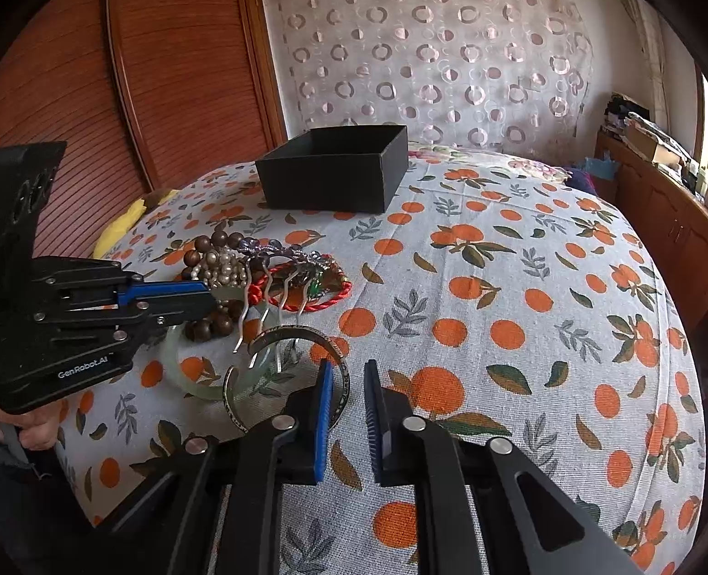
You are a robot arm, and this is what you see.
Can you tell me whether the spot at (169, 339) or the spot at (157, 308) is closer to the camera? the spot at (157, 308)
How much farther into the scene does the spot at (175, 263) lie than the spot at (438, 497)? 187 mm
Give me the depth of the spot at (430, 341). 145 mm
Which is closest to the camera between the spot at (406, 319) and the spot at (174, 220)? the spot at (406, 319)
